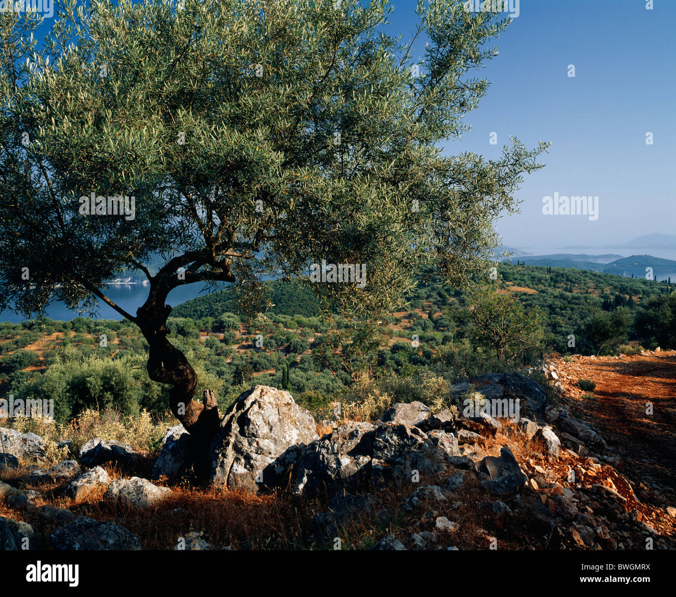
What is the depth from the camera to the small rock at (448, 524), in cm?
477.3
